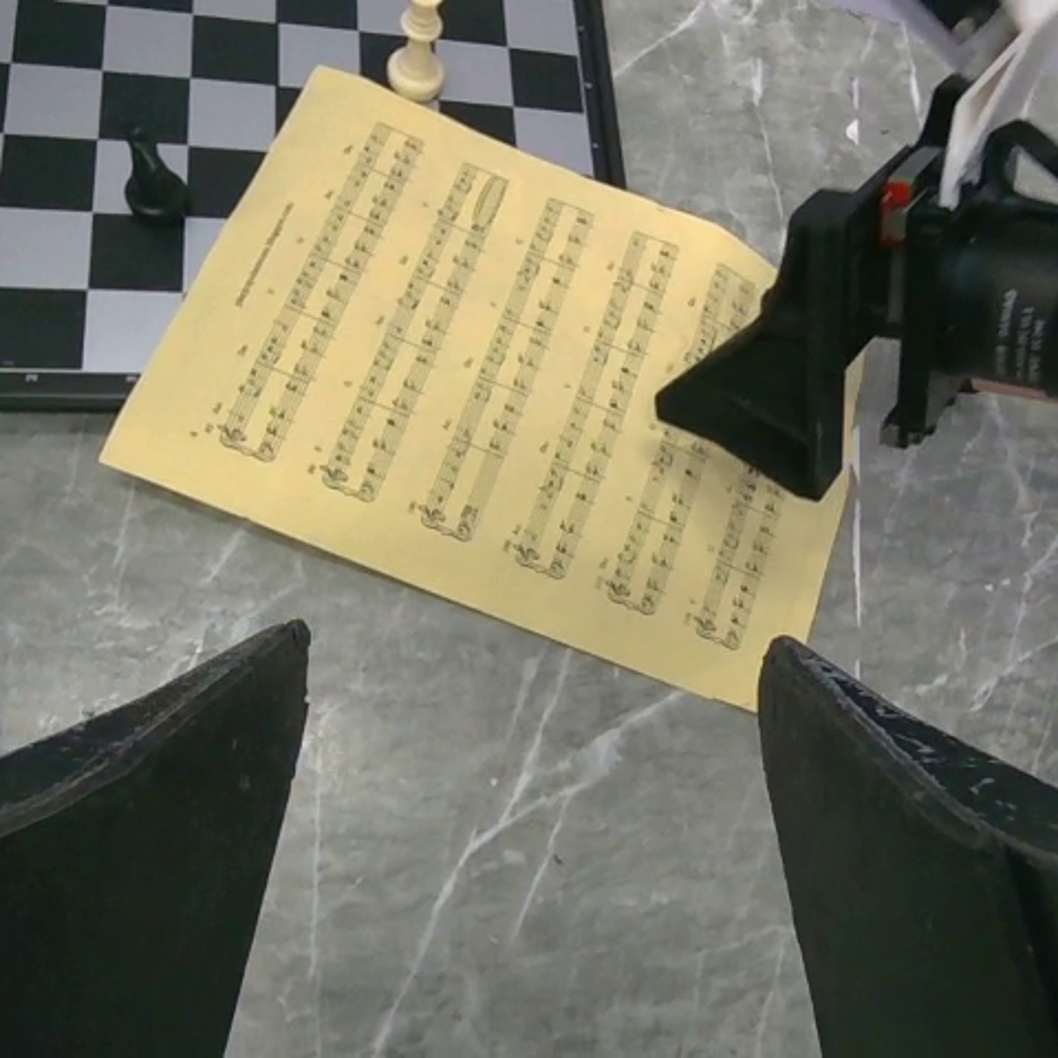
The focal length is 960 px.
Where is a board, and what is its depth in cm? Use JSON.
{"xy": [12, 292], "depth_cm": 36.6}
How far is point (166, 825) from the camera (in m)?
0.096
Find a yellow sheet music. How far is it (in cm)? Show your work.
Location: (446, 314)
Edge pixels: (205, 260), (841, 510)
Size in the image = √((841 − 205)² + (510 − 260)²) = 683 px
Physical size ≈ 29.7 cm
Distance = focal length × physical size / size in the image = 960 × 29.7 / 683 = 41.7 cm
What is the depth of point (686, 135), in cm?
49.6
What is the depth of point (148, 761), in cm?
9.2
